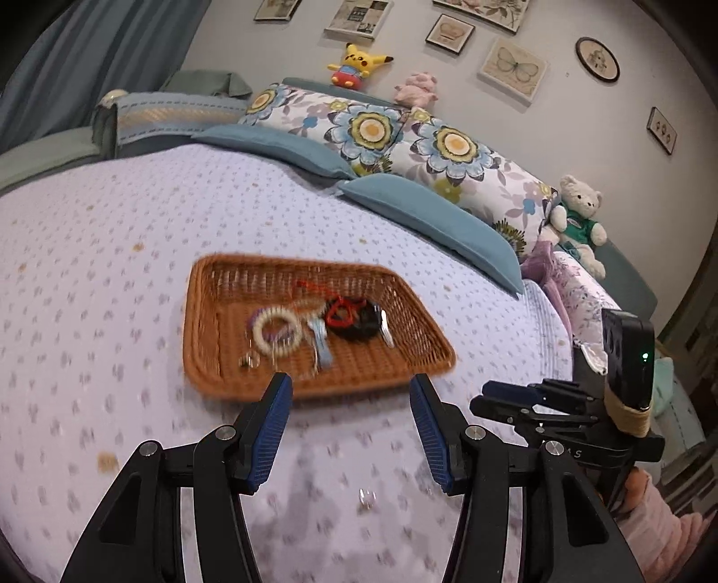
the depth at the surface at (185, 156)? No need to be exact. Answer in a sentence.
I'd estimate 0.71 m.
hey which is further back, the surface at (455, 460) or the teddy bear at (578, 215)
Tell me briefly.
Farther: the teddy bear at (578, 215)
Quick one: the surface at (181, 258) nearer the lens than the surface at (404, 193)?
yes
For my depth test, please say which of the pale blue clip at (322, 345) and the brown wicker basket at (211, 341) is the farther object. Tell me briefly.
Looks like the pale blue clip.
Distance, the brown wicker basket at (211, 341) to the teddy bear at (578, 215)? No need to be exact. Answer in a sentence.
It's about 1.39 m.
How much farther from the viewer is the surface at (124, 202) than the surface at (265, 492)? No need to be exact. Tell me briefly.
By about 0.22 m.
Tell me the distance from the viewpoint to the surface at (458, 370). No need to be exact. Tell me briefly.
About 0.39 m.
